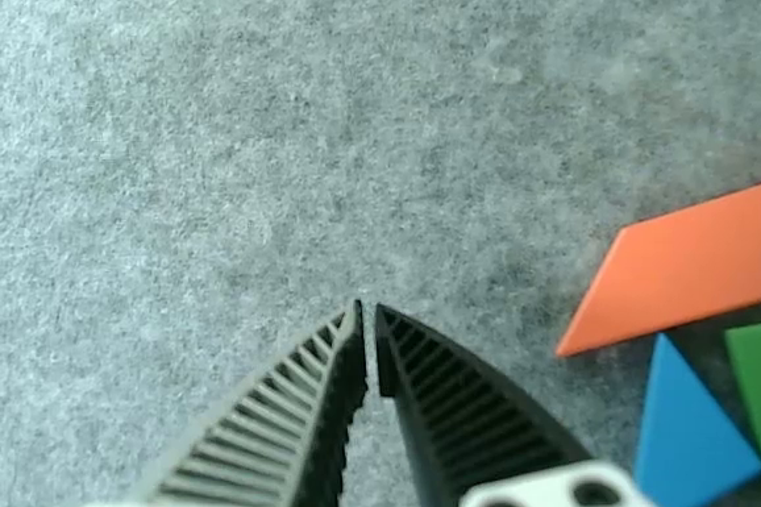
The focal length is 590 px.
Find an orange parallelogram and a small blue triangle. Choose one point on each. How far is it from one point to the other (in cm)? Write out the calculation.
Orange parallelogram: pixel (706, 257), depth ~ 13.2 cm
Small blue triangle: pixel (686, 432), depth ~ 12.4 cm
Gap across the image ~ 3.7 cm
Depth gap = 13.2 - 12.4 = 0.8 cm
Distance = sqrt(gap across the image**2 + depth gap**2) = sqrt(3.7**2 + 0.8**2) = 3.8 cm
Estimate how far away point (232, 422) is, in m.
0.09
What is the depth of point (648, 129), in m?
0.16
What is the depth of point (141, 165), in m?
0.21
